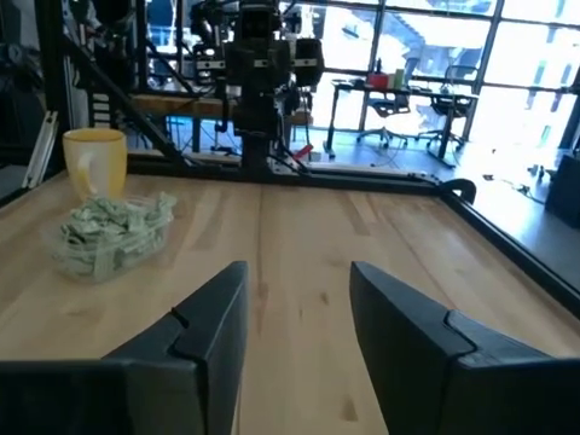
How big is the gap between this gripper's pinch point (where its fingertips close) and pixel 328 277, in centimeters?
35.9

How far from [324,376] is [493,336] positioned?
0.272 meters

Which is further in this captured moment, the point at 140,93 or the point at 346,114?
the point at 346,114

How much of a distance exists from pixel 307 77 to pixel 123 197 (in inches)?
13.52

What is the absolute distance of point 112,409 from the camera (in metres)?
0.035

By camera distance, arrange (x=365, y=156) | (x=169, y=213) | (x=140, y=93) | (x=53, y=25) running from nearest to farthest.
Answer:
(x=169, y=213), (x=53, y=25), (x=140, y=93), (x=365, y=156)

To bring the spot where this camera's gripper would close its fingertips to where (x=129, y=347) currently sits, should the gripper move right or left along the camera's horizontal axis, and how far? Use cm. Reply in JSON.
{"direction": "left", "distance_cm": 3.0}

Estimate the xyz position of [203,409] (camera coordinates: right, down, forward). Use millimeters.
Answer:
(-13, 28, 58)

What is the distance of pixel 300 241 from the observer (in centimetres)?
54.5

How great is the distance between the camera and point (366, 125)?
452.8 centimetres

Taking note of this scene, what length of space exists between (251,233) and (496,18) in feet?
15.155

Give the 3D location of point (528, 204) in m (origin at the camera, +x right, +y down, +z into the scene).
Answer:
(1.980, -0.106, 3.357)

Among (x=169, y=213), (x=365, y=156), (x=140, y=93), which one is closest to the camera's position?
(x=169, y=213)

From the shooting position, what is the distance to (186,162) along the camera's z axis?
738 millimetres

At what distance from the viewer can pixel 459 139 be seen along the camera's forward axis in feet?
14.768

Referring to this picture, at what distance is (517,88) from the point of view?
4252 mm

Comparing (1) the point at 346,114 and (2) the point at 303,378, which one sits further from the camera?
(1) the point at 346,114

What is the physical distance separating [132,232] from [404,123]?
174.91 inches

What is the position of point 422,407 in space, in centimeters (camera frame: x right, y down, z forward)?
(2.4, 3.5, 7.3)

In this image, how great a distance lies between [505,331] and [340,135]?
13.979ft

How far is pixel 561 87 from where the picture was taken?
4193 millimetres

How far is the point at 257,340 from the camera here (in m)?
0.350

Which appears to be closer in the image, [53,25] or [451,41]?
[53,25]

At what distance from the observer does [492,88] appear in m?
4.285

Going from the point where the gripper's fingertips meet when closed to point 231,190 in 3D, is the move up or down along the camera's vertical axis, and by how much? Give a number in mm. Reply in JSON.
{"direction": "up", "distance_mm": 67}

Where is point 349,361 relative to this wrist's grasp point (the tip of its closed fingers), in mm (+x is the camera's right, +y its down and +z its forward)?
(45, 104, 228)

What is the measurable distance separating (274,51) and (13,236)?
16.35 inches
